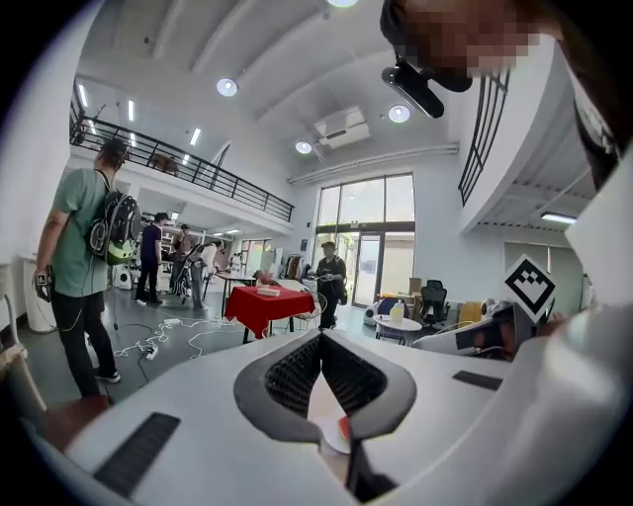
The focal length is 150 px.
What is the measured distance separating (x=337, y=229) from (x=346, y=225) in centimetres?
34.6

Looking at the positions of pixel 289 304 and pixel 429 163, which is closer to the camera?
pixel 289 304

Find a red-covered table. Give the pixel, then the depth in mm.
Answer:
(269, 304), 1308 mm

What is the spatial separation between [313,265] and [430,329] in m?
4.11

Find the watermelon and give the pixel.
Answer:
(342, 431)

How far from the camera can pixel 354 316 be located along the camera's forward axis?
357.4 cm

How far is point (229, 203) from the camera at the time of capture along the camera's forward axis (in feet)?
12.68

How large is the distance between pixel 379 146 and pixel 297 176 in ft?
11.54

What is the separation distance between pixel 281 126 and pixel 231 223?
4.20 m

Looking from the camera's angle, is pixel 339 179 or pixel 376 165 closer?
pixel 376 165

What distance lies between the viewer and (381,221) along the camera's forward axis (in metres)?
4.37

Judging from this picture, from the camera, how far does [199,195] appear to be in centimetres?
317.2

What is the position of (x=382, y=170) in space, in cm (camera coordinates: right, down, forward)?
(204.8, -280.2, 430.4)

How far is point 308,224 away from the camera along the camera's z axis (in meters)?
5.58

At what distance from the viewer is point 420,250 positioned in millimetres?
3503

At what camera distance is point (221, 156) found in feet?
13.55

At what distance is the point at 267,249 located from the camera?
6653 mm

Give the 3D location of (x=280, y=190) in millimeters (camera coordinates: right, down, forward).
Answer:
(-1561, -2640, 5615)

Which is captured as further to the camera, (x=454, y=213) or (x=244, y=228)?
(x=244, y=228)
